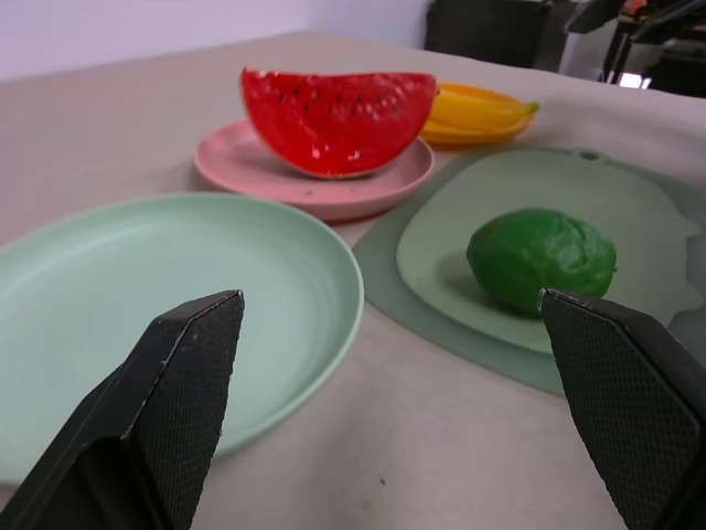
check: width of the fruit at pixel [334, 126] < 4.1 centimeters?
Nope.
